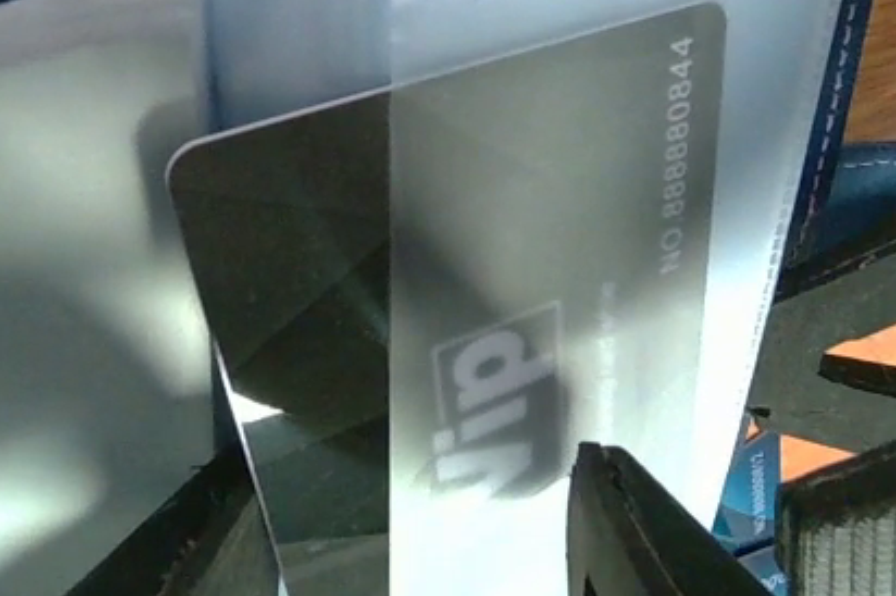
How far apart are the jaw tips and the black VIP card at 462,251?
Approximately 1.3 in.
